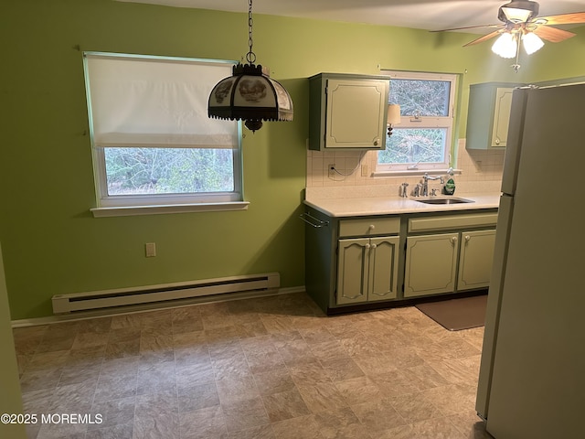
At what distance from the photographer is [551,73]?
4.14m

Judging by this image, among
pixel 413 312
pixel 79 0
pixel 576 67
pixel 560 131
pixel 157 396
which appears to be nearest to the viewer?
pixel 560 131

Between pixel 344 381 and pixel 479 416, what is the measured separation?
743 mm

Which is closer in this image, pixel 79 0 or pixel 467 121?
pixel 79 0

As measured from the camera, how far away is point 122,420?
2125 mm

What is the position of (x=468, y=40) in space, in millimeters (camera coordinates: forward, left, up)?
(3850, -1669, 1695)

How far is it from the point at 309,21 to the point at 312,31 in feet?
0.26

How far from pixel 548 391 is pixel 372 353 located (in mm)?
1220

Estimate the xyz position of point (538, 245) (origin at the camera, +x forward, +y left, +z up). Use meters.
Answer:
(1.69, -1.03, -0.11)

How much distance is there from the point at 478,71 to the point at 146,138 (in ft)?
10.3

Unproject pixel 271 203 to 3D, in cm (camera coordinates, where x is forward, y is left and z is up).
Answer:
(359, 19, 14)

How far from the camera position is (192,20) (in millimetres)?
3121

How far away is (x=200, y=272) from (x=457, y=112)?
9.44 feet

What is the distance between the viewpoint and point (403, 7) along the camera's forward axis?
3055mm

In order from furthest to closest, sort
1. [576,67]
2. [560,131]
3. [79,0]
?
1. [576,67]
2. [79,0]
3. [560,131]

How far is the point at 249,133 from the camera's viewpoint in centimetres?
340

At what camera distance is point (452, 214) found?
340 centimetres

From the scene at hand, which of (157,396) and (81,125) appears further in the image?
(81,125)

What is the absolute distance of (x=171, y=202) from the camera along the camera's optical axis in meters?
3.40

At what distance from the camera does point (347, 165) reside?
371 cm

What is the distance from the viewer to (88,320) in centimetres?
324

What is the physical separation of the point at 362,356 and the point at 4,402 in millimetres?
2073

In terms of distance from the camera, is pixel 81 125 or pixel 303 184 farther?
pixel 303 184
